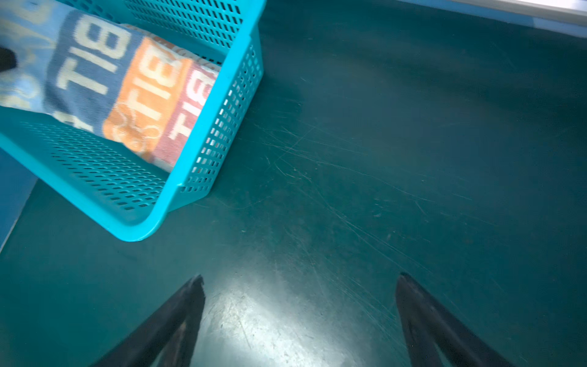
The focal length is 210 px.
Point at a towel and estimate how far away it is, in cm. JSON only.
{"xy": [127, 87], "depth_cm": 25.4}
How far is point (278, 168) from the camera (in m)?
0.270
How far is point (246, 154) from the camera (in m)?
0.283
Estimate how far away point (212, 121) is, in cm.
17.6
